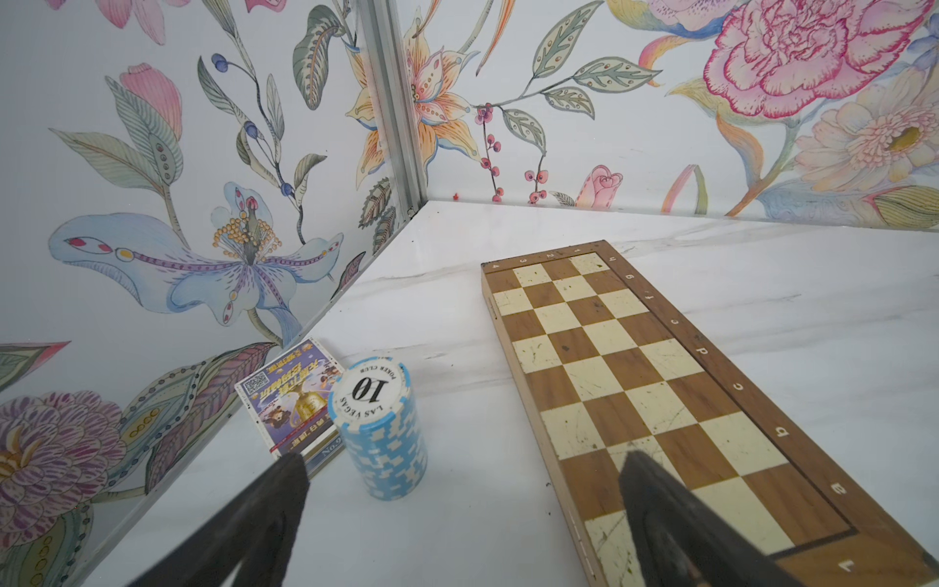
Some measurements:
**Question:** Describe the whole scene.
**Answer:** A white surface with grey marbling sits in a corner between panels decorated with large, colorful flowers and leaves. A brown and cream checkered board lies on the right, while a stack of light-blue and white chips stands on the left beside a flat, colorful printed item. Two dark, blurry gripper fingers show at the bottom edge.

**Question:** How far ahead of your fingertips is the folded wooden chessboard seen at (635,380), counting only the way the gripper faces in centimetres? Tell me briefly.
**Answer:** Looks like 8.4 centimetres.

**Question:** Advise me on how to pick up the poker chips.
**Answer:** Grip the stack gently around its sides and keep it upright so the chips don't topple or scatter.

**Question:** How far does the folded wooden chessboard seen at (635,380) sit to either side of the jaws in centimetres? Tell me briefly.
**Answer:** Just about 9.8 centimetres to the right.

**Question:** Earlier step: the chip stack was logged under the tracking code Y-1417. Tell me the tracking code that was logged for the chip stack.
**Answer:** The chip stack was logged under the tracking code Y-1417.

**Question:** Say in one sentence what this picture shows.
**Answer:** A gripper's two dark fingers reach over a white marbled surface holding a wooden chessboard, a stack of poker chips and a colorful printed item, with floral panels behind.

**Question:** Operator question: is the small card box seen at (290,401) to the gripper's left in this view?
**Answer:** Yep.

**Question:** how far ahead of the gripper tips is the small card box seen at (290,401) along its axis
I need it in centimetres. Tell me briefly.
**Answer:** Close to 9.8 centimetres.

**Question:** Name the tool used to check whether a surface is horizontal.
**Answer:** A spirit level

